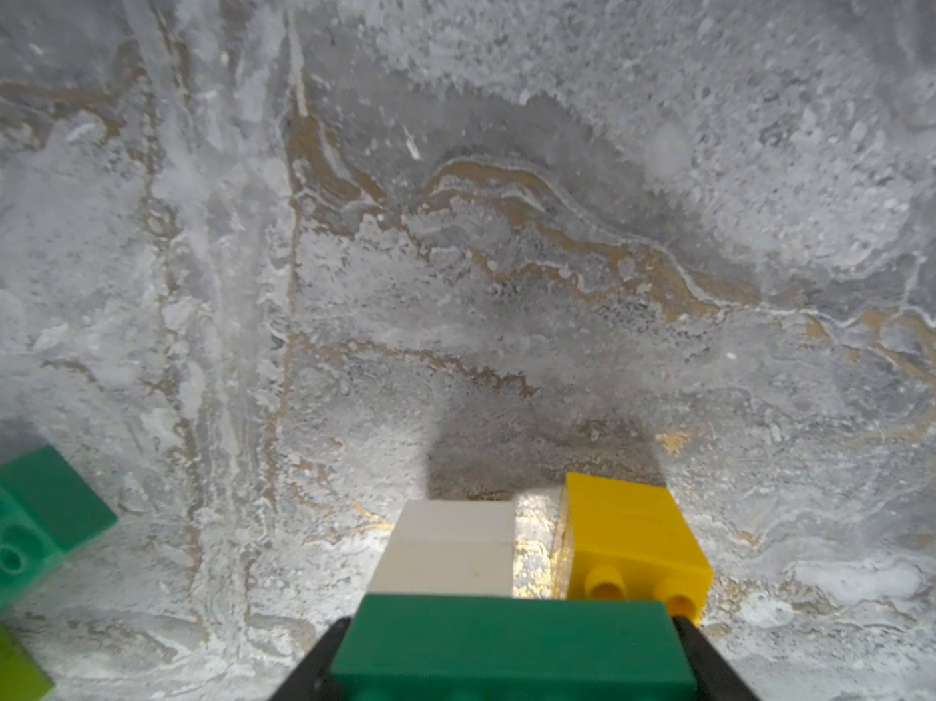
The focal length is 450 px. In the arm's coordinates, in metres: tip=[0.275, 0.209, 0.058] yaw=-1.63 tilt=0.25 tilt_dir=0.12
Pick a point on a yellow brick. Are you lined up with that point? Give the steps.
Yellow brick: at (630, 540)
Spot straight below the gripper: (518, 645)
Error right in the image ≈ 0.025 m
Error up in the image ≈ 0.017 m
Image right, in the arm's axes = (cos(yaw), sin(yaw)) = (cos(-1.63), sin(-1.63)) = (-0.059, -0.998)
Image up, in the arm's axes = (-sin(yaw), cos(yaw)) = (0.998, -0.059)
Move = error right × image right + error up × image up = 0.025 × (-0.059, -0.998) + 0.017 × (0.998, -0.059) = (0.015, -0.026) m
New position = tip + move = (0.275, 0.209) + (0.015, -0.026) = (0.290, 0.183) m
Length of the move = √(0.015² + (-0.026)²) = 0.030 m
Lined up (within 0.02 m)? 0.030 ≥ 0.02, so no
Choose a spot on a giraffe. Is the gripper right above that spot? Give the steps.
Giraffe: at (489, 622)
Spot straight below the gripper: (518, 645)
Error right in the image ≈ -0.004 m
Error up in the image ≈ 0.016 m
Image right, in the arm's axes = (cos(yaw), sin(yaw)) = (cos(-1.63), sin(-1.63)) = (-0.059, -0.998)
Image up, in the arm's axes = (-sin(yaw), cos(yaw)) = (0.998, -0.059)
Move = error right × image right + error up × image up = -0.004 × (-0.059, -0.998) + 0.016 × (0.998, -0.059) = (0.016, 0.003) m
New position = tip + move = (0.275, 0.209) + (0.016, 0.003) = (0.291, 0.212) m
Length of the move = √(0.016² + 0.003²) = 0.016 m
Lined up (within 0.02 m)? 0.016 < 0.02, so yes
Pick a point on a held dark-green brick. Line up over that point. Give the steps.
Held dark-green brick: at (510, 664)
Spot straight below the gripper: (518, 645)
Error right in the image ≈ 0.000 m
Error up in the image ≈ 0.015 m (measured parallel to the ground, though from here the point appears below the landing spot)
Image right, in the arm's axes = (cos(yaw), sin(yaw)) = (cos(-1.63), sin(-1.63)) = (-0.059, -0.998)
Image up, in the arm's axes = (-sin(yaw), cos(yaw)) = (0.998, -0.059)
Move = error right × image right + error up × image up = 0.000 × (-0.059, -0.998) + 0.015 × (0.998, -0.059) = (0.015, -0.001) m
New position = tip + move = (0.275, 0.209) + (0.015, -0.001) = (0.290, 0.208) m
Length of the move = √(0.015² + (-0.001)²) = 0.015 m
Lined up before the move (within 0.02 m)? 0.015 < 0.02, so yes
